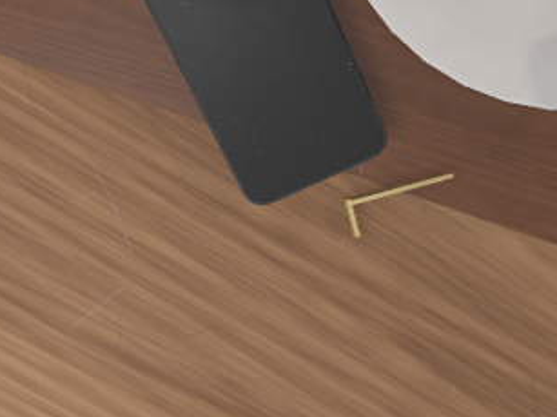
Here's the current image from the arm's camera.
Prompt: Distance, the spot at (507, 182) to the hex key near (387, 193)?
Response: about 5.7 cm

Prompt: Would the phone near (249, 24) be more than 20 cm from the camera in this shot?
Response: yes

Prompt: What's the straight distance from the spot at (323, 122) over to the phone near (249, 24)?
Response: about 5.5 cm

Prompt: Estimate the distance between the camera and the spot at (57, 78).
Response: about 40.4 cm

